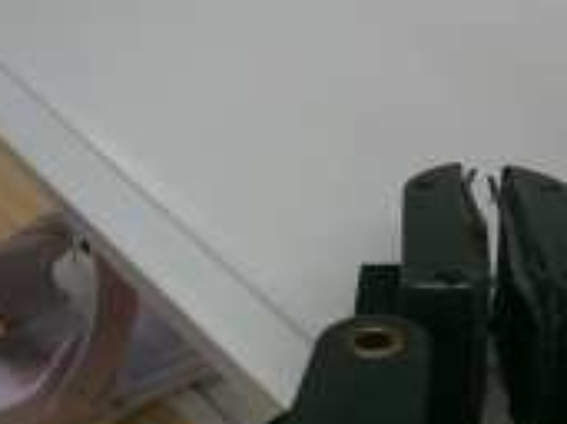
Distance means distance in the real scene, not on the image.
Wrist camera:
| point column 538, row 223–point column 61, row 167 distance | 3.3 in |
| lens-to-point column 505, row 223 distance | 3.5 in |
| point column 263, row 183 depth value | 4.9 in |
